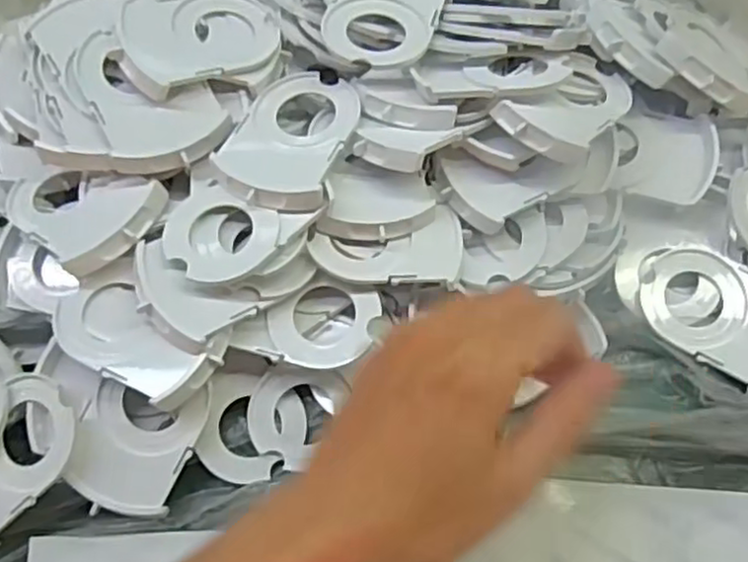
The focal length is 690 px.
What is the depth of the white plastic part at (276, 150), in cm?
33.5
